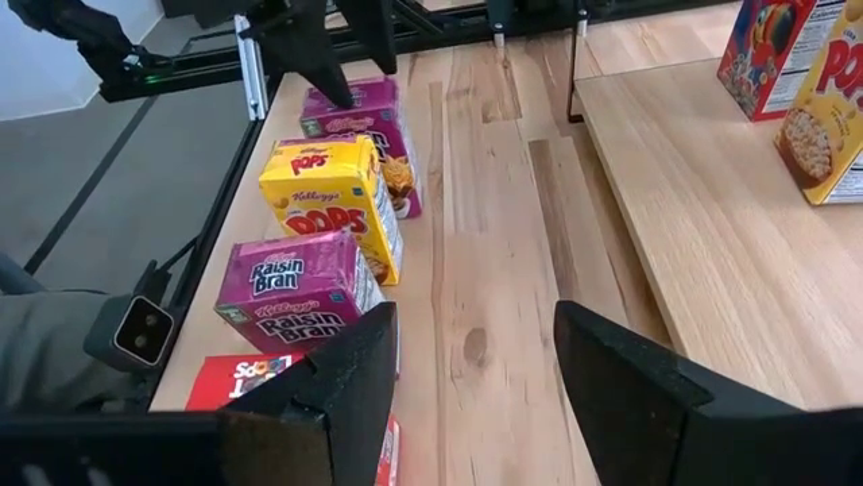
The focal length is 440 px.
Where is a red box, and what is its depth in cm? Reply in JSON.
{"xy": [780, 29], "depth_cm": 31.0}
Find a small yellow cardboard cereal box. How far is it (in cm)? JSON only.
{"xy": [819, 137], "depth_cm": 28.2}
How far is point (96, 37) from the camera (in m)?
0.60
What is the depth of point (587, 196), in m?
0.39
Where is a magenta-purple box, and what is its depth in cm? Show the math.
Location: (301, 289)
Edge pixels: (215, 304), (376, 285)
Size in pixels = sqrt((376 - 215)^2 + (304 - 285)^2) = 162 px
Physical size ≈ 8.7 cm
Depth = focal length * physical size / size in pixels = 440 * 8.7 / 162 = 23.6 cm
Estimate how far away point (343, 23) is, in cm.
67.2
